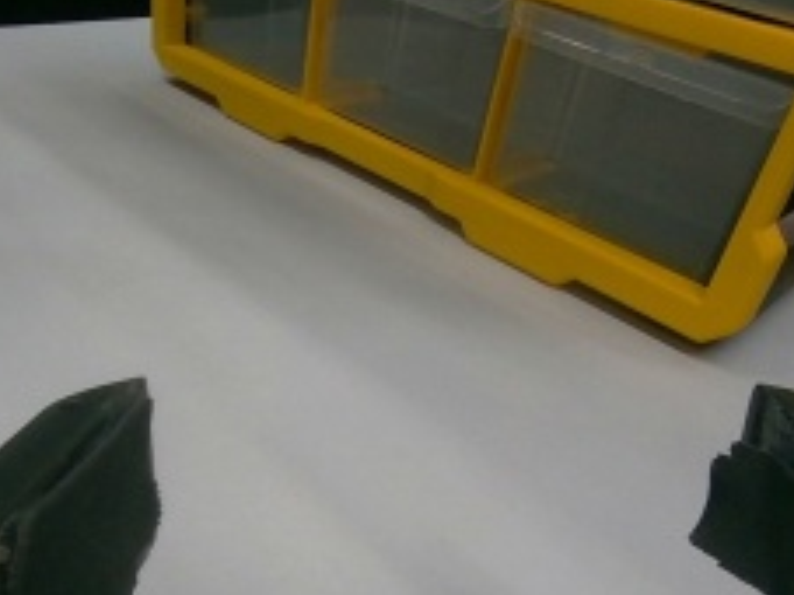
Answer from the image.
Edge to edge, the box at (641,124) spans 10.6cm.
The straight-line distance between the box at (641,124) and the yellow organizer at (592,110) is 2.2cm.
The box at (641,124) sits 29.9cm from the camera.
